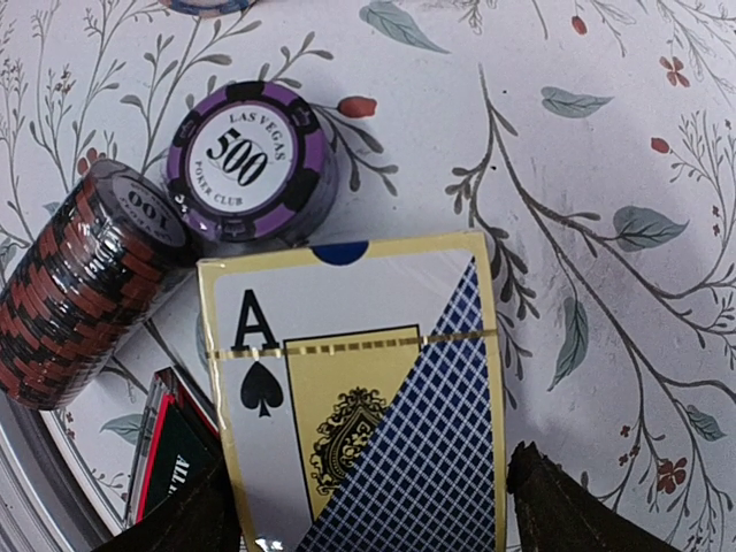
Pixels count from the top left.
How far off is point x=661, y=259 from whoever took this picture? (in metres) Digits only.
0.100
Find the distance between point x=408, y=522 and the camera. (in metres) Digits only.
0.078
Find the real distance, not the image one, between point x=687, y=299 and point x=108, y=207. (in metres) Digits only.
0.164
